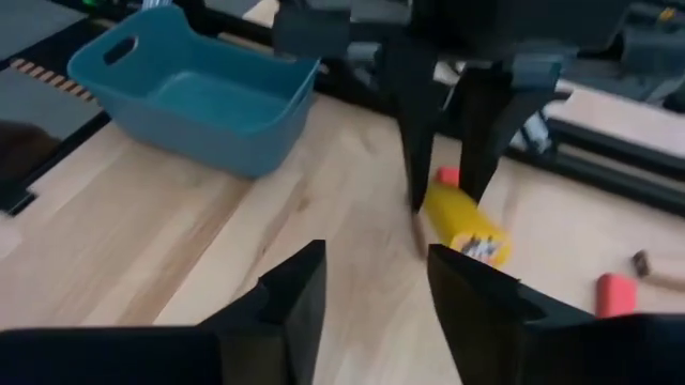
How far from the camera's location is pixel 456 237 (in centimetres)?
14.1

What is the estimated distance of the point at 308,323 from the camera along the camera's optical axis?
0.077 m

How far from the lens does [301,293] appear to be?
0.230 feet

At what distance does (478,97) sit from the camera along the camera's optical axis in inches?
7.47

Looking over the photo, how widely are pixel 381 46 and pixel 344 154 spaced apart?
214mm

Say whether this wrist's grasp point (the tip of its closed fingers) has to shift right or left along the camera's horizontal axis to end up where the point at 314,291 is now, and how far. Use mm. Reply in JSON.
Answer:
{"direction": "left", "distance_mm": 17}

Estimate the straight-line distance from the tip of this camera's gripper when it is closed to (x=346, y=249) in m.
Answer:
0.200

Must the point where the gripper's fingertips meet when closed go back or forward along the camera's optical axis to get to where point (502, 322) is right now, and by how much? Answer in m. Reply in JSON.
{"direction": "back", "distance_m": 0.043}

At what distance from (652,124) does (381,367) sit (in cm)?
46.7

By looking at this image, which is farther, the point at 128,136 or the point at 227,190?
the point at 128,136

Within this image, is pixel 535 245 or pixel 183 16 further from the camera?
pixel 183 16

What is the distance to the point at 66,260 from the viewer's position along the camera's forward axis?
280 millimetres

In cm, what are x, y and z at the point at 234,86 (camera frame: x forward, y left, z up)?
(41.1, 12.9, 12.9)

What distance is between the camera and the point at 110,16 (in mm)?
478

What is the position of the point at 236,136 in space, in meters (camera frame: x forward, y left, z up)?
(0.277, 0.086, 0.047)

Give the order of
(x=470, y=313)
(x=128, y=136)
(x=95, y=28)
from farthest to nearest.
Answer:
(x=95, y=28)
(x=128, y=136)
(x=470, y=313)

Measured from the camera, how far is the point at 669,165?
374 millimetres

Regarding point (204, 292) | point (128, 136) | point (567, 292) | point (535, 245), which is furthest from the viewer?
point (128, 136)

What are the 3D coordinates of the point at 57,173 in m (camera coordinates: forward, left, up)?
(0.329, 0.274, 0.020)

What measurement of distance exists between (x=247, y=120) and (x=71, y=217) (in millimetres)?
188

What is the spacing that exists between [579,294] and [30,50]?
2.182 ft

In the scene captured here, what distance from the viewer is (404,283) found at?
0.962ft

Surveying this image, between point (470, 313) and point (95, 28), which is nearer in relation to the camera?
point (470, 313)

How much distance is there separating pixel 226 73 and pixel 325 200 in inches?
8.00

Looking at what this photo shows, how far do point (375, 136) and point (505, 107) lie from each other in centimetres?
22.8

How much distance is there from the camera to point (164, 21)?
1.215 feet

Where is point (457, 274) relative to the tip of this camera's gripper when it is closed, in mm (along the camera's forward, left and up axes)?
(-25, -17, -1)
